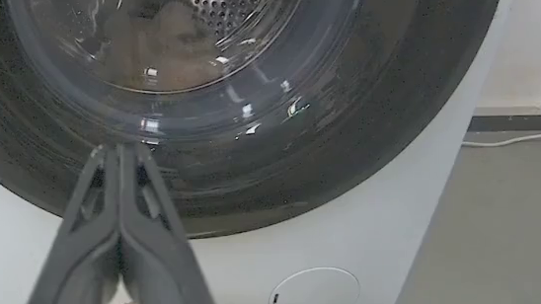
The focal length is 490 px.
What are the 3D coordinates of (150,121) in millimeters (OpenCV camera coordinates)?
(-122, -30, 494)

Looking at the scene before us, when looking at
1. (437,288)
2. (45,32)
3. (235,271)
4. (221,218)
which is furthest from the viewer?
(437,288)

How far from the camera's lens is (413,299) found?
827 millimetres

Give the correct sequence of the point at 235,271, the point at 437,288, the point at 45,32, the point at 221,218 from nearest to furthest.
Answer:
1. the point at 45,32
2. the point at 221,218
3. the point at 235,271
4. the point at 437,288

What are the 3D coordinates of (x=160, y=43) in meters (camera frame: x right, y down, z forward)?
(-0.108, -0.109, 0.477)

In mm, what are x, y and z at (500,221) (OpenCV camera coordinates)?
(406, 126, 1032)

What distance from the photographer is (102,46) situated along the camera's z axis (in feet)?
1.500

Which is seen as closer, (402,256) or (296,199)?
(296,199)

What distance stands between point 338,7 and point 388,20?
53 millimetres

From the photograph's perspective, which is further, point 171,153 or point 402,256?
point 402,256

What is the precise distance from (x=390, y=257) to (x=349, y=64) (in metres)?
0.285

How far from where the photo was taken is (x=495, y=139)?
4.243ft

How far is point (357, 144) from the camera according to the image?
1.583 feet

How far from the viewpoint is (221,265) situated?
1.958 feet

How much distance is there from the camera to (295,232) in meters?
0.594

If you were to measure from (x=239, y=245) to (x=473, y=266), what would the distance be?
494 mm

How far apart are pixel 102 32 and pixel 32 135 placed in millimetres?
125

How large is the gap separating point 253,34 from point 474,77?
217 mm

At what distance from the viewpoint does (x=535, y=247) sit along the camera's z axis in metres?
0.979

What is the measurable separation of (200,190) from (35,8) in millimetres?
234

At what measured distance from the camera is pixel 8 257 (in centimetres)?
51.3

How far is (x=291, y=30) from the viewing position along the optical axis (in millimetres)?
498

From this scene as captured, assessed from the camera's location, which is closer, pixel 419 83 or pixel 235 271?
pixel 419 83
